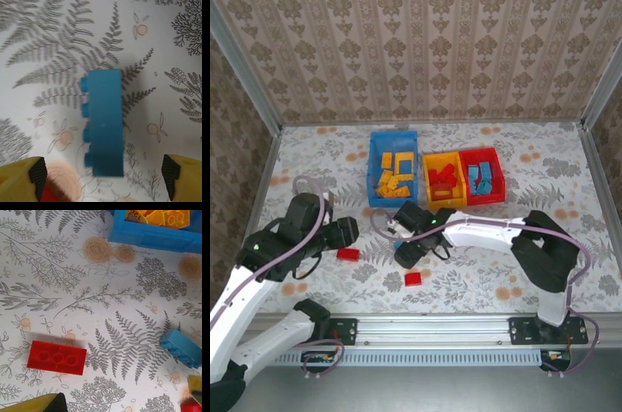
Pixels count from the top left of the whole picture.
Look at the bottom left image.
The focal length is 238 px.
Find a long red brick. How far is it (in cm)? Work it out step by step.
Location: (56, 357)
Opposite edges: (29, 354), (85, 362)
Span in pixels = √((85 - 29)² + (362 - 354)²) = 57 px
True span ≈ 6.4 cm
Distance = focal length × true span / span in pixels = 238 × 6.4 / 57 = 26.7 cm
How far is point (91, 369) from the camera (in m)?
0.307
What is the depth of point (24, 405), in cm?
7.9
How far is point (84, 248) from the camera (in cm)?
33.3
